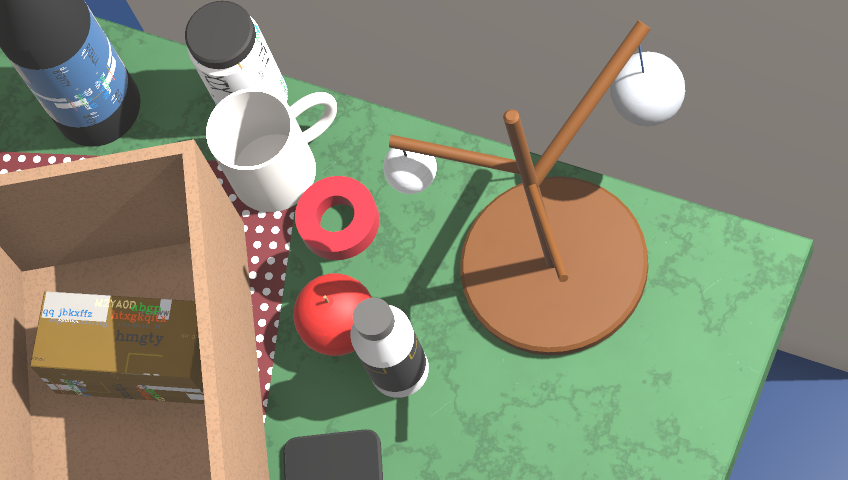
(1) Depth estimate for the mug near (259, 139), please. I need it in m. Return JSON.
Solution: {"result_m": 1.98}
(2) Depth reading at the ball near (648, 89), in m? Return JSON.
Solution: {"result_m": 1.76}
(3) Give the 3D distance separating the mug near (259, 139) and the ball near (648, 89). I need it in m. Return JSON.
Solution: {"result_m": 0.37}
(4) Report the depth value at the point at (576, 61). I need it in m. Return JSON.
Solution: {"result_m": 2.14}
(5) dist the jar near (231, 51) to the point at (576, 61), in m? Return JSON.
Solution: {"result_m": 0.40}
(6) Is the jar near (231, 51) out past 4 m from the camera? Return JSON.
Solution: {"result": false}
